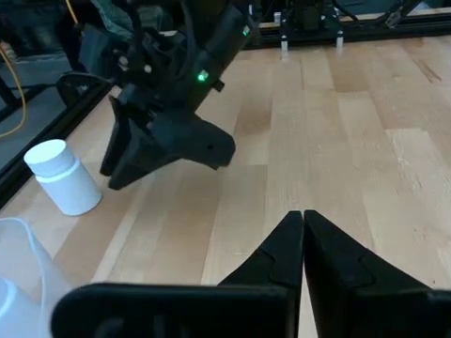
Prompt: how wide the bottle at 62,176 is?
[A] 12.5 centimetres
[B] 5.9 centimetres
[C] 4.0 centimetres
[D] 8.6 centimetres
Response: C

Prompt: Say how far the white cap at 50,159 is from the bottle at 62,176.
Response: 2.0 centimetres

Prompt: Whats the length of the bottle at 62,176
[A] 2.8 centimetres
[B] 4.6 centimetres
[C] 7.6 centimetres
Response: C

